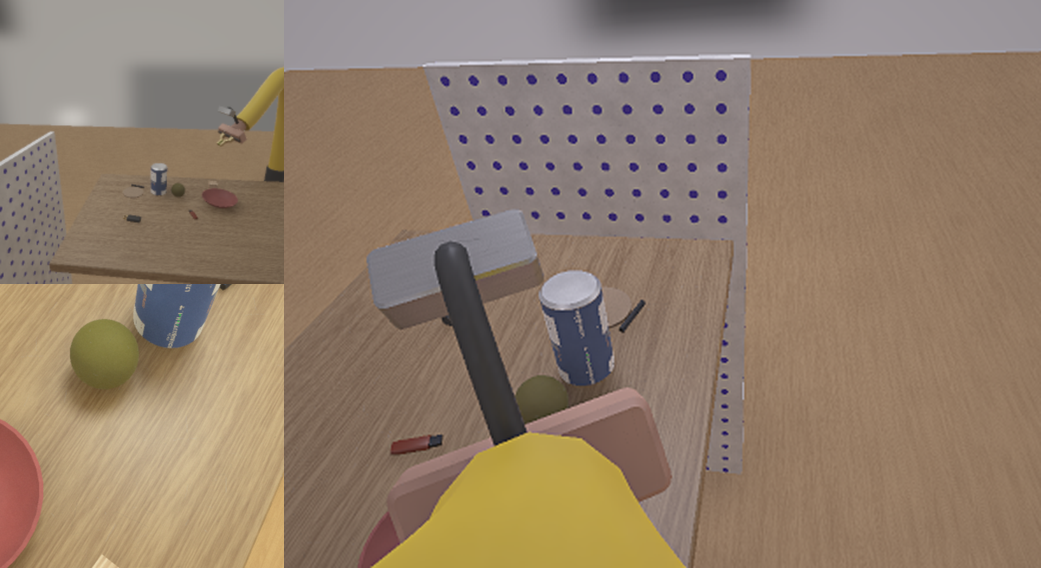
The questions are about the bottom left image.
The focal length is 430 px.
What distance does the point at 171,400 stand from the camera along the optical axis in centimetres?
37.1

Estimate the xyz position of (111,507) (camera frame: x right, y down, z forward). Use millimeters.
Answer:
(-24, 63, 328)

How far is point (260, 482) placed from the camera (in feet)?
1.150

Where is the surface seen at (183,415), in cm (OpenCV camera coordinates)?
(3.5, -0.9, 36.7)

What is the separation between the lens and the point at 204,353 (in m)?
0.395

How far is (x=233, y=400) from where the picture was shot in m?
0.379

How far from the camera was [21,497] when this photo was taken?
0.311 meters

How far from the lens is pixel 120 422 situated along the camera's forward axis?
0.357 meters

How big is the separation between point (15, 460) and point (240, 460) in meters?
0.181

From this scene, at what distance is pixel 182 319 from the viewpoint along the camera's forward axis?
0.351 m

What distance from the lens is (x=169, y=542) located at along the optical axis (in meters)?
0.322

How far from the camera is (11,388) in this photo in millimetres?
358

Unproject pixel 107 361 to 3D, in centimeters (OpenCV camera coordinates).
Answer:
(-2.6, -4.9, 32.3)
